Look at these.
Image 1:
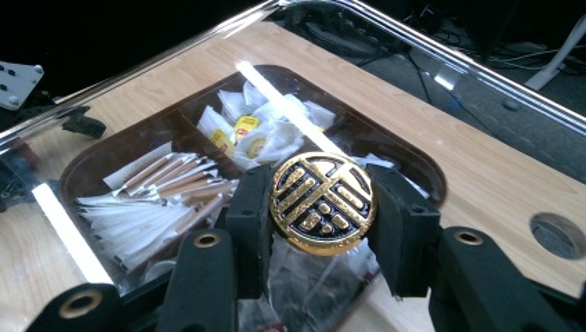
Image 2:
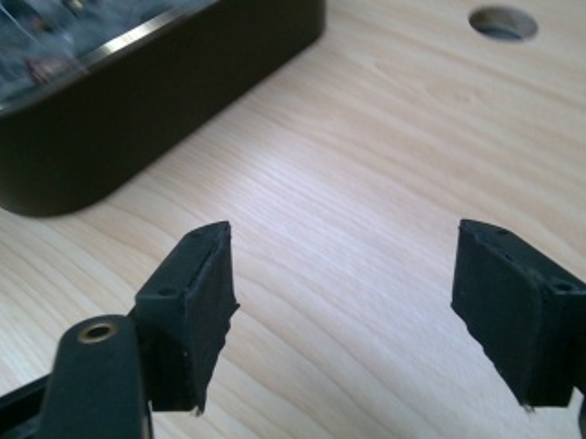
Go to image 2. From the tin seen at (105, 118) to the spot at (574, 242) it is 226 millimetres.
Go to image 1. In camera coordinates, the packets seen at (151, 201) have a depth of 257 millimetres.
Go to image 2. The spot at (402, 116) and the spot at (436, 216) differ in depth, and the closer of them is the spot at (436, 216).
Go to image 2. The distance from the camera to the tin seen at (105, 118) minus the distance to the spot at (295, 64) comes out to -85 millimetres.
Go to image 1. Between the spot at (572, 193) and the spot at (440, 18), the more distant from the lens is the spot at (440, 18).
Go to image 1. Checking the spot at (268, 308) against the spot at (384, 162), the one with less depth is the spot at (268, 308).
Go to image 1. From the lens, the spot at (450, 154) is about 354 millimetres away.
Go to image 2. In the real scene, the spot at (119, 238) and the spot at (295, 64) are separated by 160 millimetres, point to point.
